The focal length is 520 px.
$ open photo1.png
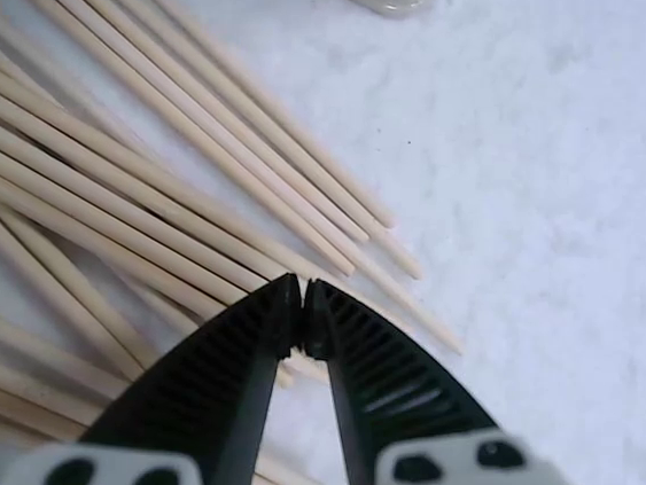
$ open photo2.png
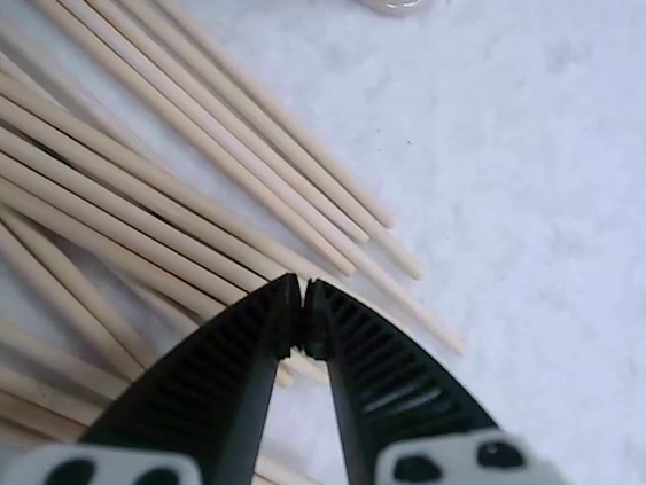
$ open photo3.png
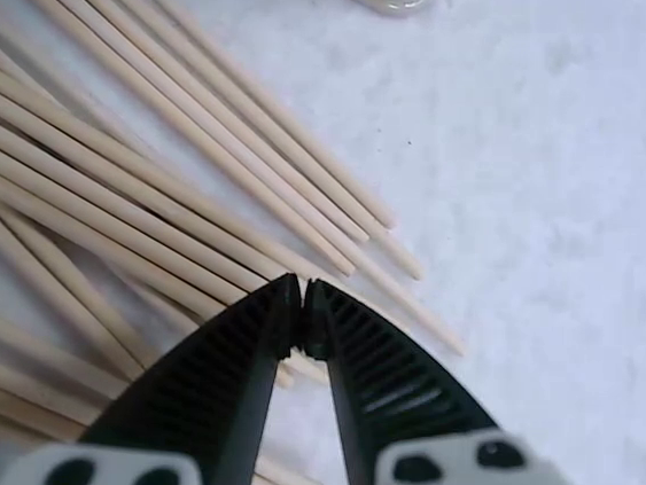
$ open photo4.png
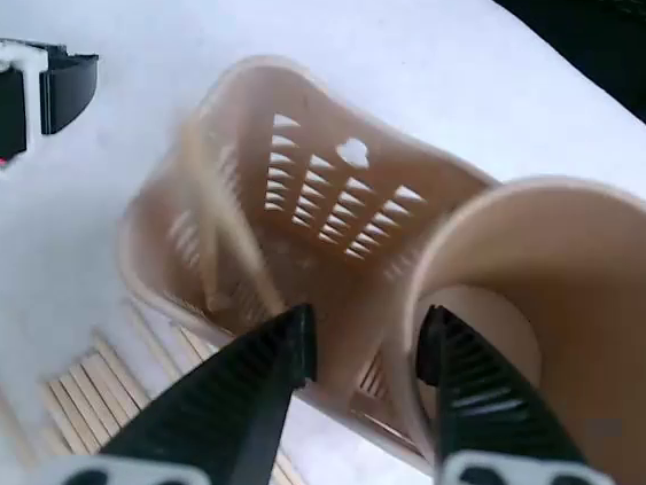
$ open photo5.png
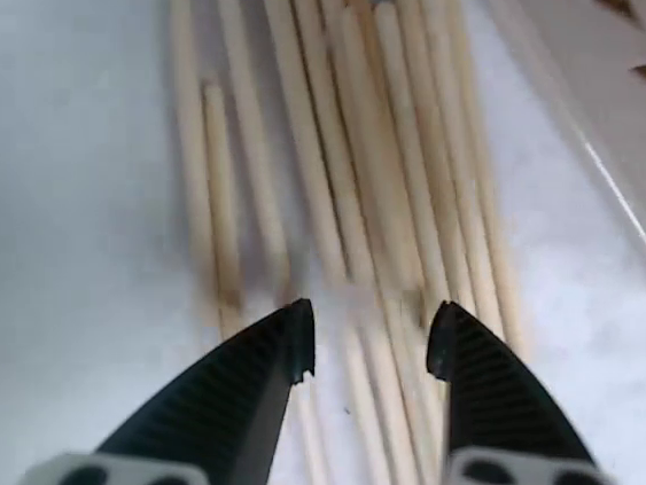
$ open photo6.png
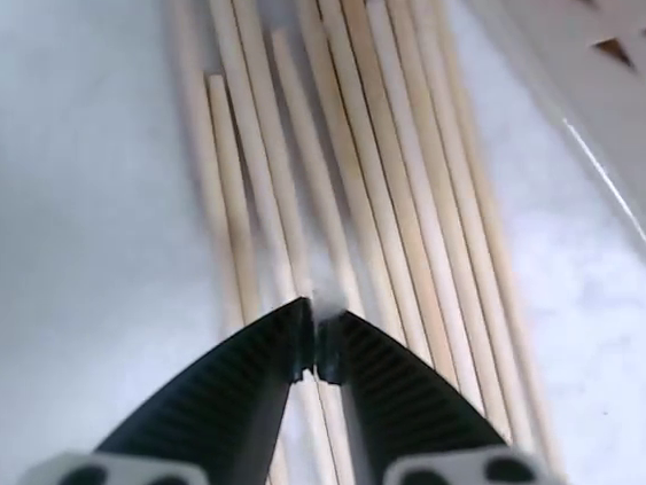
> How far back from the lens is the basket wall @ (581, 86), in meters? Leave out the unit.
0.125
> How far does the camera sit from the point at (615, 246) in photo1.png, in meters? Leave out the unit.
0.204
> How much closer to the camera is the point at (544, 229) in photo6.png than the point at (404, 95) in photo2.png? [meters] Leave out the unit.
0.049
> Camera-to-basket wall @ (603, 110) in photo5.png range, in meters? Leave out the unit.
0.114
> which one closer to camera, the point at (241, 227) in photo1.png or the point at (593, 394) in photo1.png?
point at (241, 227) in photo1.png
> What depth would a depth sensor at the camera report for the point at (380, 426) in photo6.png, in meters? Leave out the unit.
0.091
